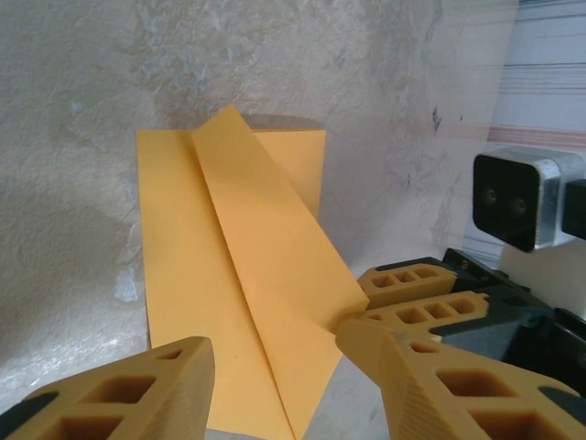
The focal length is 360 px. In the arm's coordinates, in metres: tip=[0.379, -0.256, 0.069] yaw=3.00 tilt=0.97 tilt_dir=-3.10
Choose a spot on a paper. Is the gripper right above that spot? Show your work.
Paper: pixel (196, 297)
Where the gripper would land: (169, 291)
Error right in the picture ≈ 0.011 m
Error up in the picture ≈ -0.007 m
Picture right, in the arm's axes = (cos(yaw), sin(yaw)) = (cos(3.00), sin(3.00)) = (-0.990, 0.141)
Picture up, in the arm's axes = (-sin(yaw), cos(yaw)) = (-0.141, -0.990)
Move = error right · picture right + error up · picture up = 0.011 · (-0.990, 0.141) + (-0.007) · (-0.141, -0.990) = (-0.010, 0.008) m
Target = tip + move = (0.379, -0.256) + (-0.010, 0.008) = (0.369, -0.248) m
Distance to move = √((-0.010)² + 0.008²) = 0.013 m
Lined up (within 0.02 m)? 0.013 < 0.02, so yes
